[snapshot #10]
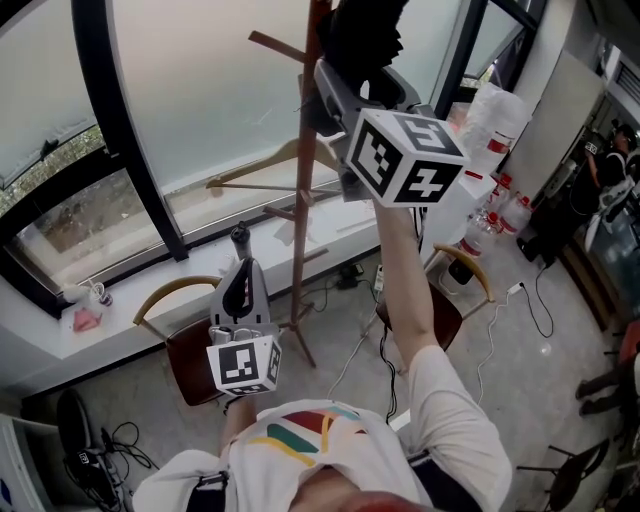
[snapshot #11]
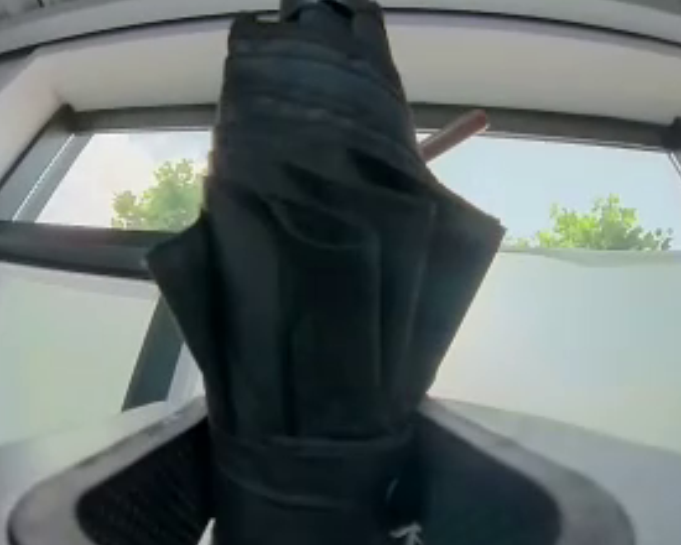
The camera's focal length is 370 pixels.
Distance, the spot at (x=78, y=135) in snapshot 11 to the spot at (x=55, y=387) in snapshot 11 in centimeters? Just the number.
111.4

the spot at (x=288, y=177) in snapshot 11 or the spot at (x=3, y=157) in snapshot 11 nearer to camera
spot at (x=288, y=177) in snapshot 11

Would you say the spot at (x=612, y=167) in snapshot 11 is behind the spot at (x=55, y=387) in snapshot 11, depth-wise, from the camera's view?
yes

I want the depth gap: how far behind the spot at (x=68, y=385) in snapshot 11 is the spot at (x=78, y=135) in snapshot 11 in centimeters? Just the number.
46.2

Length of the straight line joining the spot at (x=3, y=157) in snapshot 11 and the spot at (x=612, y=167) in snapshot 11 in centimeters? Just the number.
227.8

